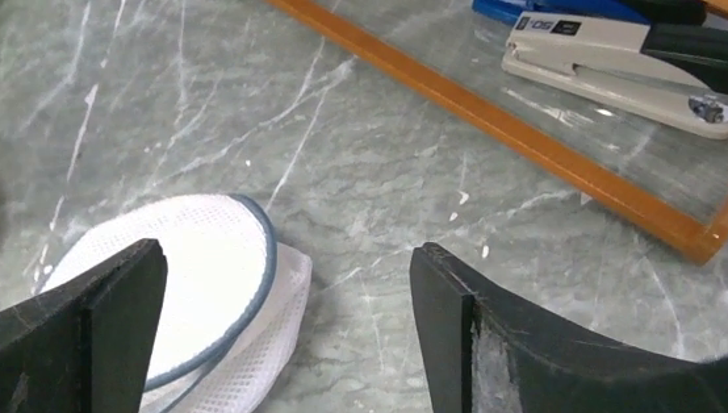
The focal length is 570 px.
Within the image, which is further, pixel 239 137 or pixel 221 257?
pixel 239 137

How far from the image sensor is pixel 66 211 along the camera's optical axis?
446mm

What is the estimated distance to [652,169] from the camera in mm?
387

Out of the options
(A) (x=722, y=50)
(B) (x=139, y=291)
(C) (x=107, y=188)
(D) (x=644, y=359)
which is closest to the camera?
(D) (x=644, y=359)

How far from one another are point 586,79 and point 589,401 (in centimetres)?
37.3

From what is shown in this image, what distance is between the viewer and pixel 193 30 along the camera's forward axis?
0.505 meters

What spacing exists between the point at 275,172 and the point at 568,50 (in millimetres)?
220

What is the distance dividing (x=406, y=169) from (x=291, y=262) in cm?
10.9

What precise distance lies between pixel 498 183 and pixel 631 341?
0.125 meters

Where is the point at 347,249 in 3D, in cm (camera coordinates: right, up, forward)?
(-1.2, -2.9, 39.8)

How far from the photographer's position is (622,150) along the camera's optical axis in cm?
39.5

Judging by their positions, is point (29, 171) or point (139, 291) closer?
point (139, 291)

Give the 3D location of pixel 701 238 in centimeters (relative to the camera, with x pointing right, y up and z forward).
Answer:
(18.7, -1.7, 33.6)

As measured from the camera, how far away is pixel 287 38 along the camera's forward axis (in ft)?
1.585

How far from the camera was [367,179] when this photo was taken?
0.418m

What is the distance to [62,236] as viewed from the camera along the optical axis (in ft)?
1.434

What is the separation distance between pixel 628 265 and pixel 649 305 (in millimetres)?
26

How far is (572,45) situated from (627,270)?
14.5 cm

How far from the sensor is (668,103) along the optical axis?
37.8cm

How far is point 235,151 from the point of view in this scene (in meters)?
0.444

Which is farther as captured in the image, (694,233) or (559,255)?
(559,255)

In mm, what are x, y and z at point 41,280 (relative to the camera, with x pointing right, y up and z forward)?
(-252, -58, 423)

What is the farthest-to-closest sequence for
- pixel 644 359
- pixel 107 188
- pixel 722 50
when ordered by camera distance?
pixel 107 188 > pixel 722 50 > pixel 644 359
